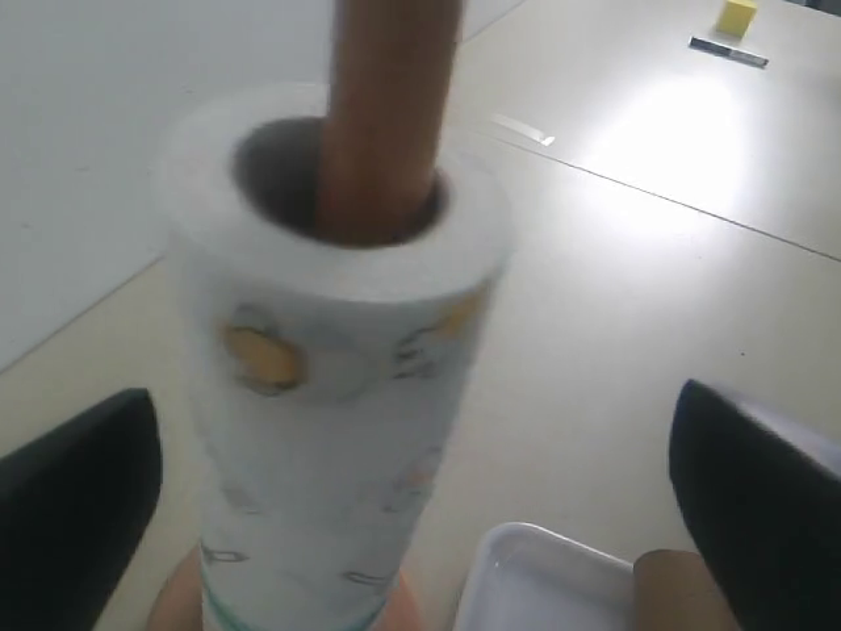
The forward offset of the white tray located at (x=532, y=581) from the gripper's fingertips along the approach axis is 17.9 centimeters.
The alignment correction needed for the brown cardboard tube located at (x=678, y=597) in the gripper's own frame is 12.2 centimeters right and 17.5 centimeters down.
The lateral move that lines the hand up with the white tray is 6.2 centimeters right.
Looking through the wrist camera, the vertical separation between the gripper's forward line and the white tray is 20.7 centimeters down.
